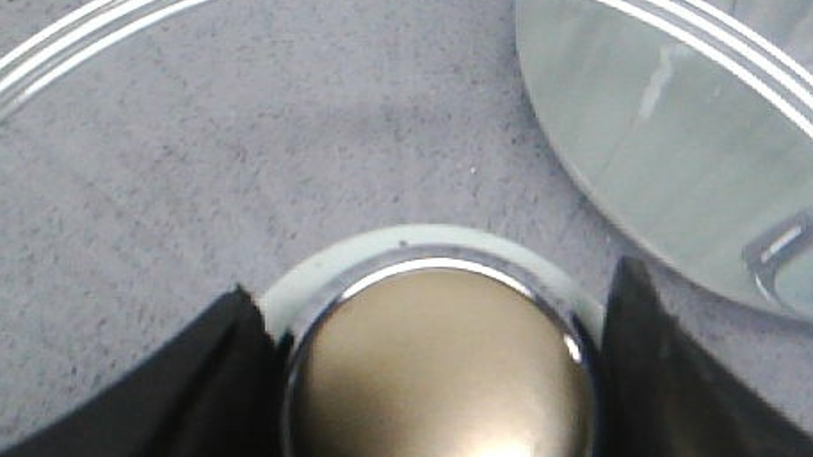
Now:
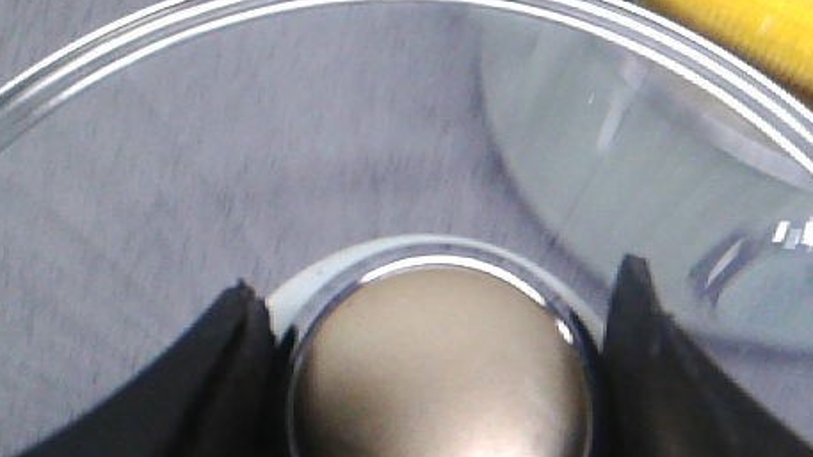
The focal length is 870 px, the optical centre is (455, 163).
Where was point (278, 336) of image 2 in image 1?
on the gripper
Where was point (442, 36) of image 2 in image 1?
out of view
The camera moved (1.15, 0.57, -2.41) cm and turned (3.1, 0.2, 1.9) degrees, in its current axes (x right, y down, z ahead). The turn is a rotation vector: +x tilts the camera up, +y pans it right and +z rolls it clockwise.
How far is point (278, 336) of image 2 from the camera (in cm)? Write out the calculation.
Match in image 1: it moves with the camera, so can't triangulate
Depth by eye ≈ 11.9 cm
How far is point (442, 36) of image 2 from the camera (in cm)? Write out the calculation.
Match in image 1: out of view, so can't triangulate
Depth by eye ≈ 43.7 cm
